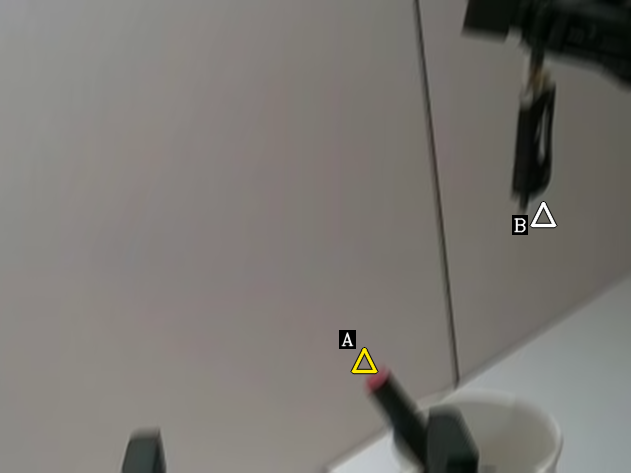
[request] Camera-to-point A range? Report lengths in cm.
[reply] From the lens, point A is about 53.5 cm away.
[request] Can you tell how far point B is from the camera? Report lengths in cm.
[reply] The z-distance from the camera to point B is 68.2 cm.
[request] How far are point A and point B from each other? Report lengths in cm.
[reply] Between point A and point B, the distance is 27.6 cm.
